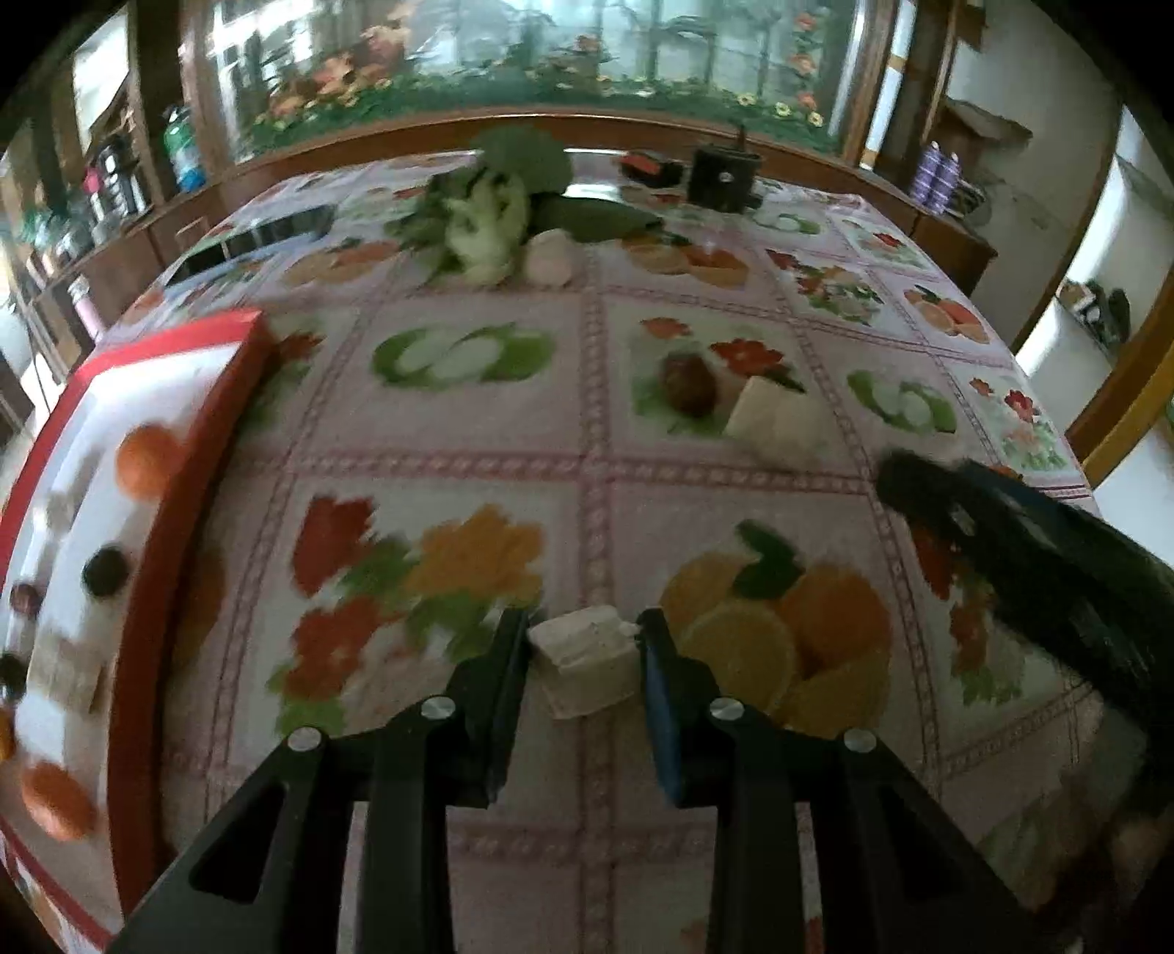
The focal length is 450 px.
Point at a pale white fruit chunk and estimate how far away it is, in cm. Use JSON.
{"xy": [587, 660], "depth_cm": 10.1}
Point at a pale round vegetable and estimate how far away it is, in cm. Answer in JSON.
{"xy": [551, 257], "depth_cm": 21.0}
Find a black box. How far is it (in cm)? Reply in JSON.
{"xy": [723, 175], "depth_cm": 30.0}
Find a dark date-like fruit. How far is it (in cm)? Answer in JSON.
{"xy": [688, 382], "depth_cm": 16.8}
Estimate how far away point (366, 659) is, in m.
0.12
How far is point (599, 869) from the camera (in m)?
0.09
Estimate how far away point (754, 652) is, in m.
0.13
